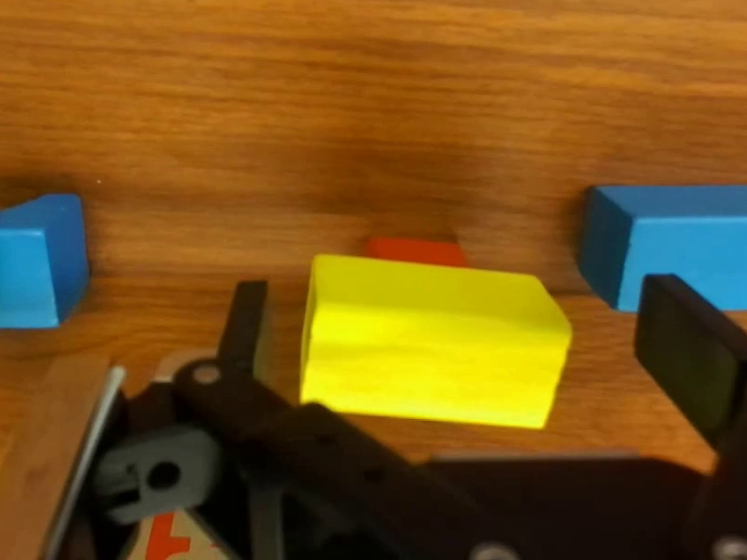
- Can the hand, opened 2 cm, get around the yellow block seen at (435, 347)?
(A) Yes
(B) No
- (B) No
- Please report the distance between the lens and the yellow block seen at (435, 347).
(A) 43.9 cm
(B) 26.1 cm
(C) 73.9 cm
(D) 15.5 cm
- (D) 15.5 cm
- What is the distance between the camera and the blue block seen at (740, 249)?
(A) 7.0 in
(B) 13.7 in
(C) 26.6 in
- (A) 7.0 in
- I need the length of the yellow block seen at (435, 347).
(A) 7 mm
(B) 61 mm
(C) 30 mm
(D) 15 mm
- (B) 61 mm
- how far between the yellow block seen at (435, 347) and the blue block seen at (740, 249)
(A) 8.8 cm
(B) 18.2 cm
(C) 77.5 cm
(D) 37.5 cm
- (A) 8.8 cm
